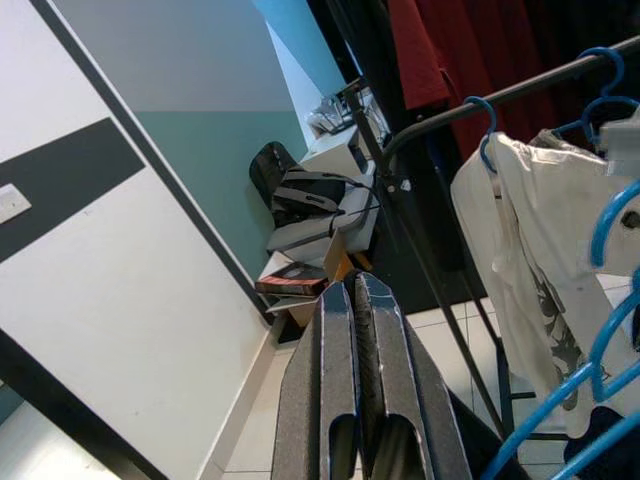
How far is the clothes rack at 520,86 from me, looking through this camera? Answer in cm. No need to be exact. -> around 52 cm
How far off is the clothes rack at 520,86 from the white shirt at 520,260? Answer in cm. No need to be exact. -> around 22 cm
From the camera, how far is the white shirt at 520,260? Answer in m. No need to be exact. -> around 0.52 m
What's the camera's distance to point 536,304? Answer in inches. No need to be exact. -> around 21 in
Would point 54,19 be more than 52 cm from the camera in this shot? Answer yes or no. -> yes
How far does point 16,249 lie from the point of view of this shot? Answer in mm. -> around 980 mm
